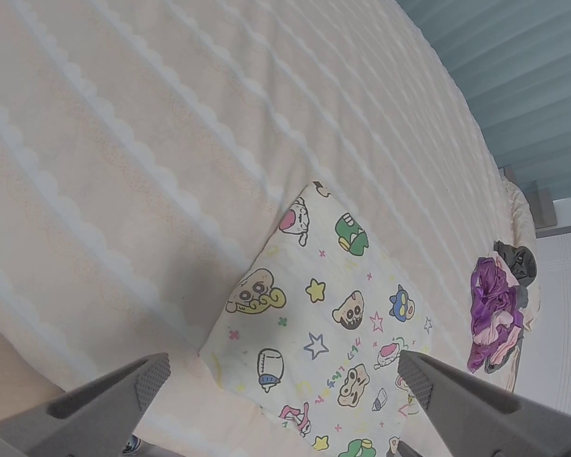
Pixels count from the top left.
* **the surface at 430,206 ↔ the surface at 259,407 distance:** 45.4 centimeters
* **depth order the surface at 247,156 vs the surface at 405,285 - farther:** the surface at 405,285
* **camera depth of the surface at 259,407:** 19.7 centimeters
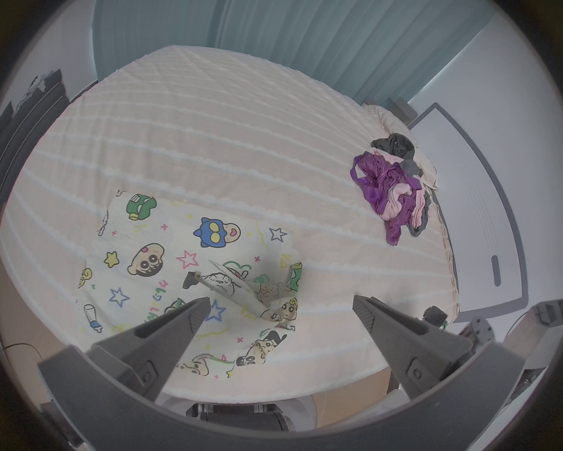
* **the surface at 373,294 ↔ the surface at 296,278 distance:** 21.1 centimeters
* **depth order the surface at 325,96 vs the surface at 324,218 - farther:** the surface at 325,96
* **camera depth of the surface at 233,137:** 30.5 centimeters
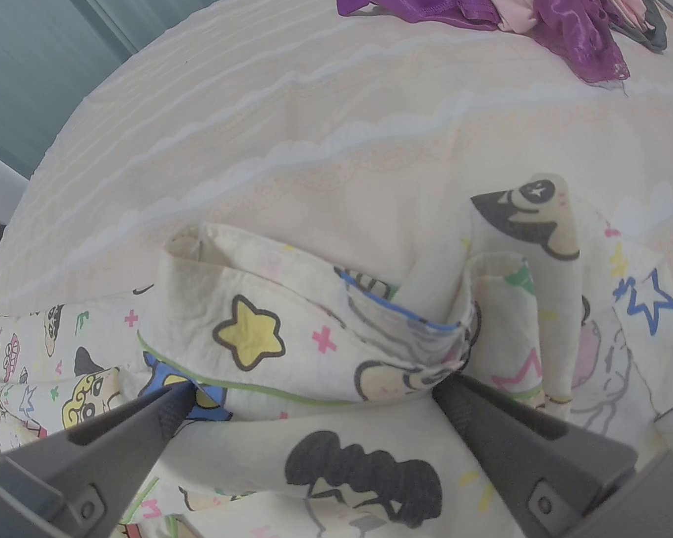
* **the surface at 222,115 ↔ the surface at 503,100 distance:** 17.5 centimeters
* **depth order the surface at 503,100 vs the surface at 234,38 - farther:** the surface at 234,38
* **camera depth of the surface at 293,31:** 19.2 centimeters
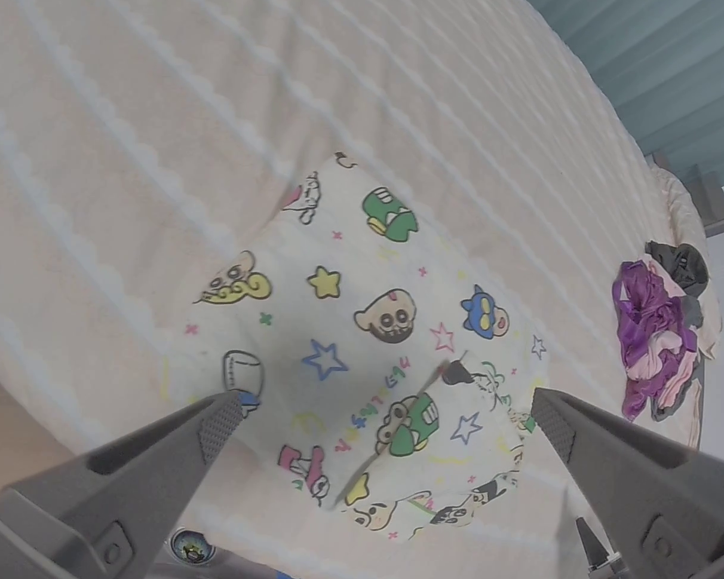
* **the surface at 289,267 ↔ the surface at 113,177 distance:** 14.7 centimeters
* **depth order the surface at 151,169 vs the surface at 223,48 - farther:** the surface at 223,48
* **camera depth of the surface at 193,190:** 20.4 centimeters
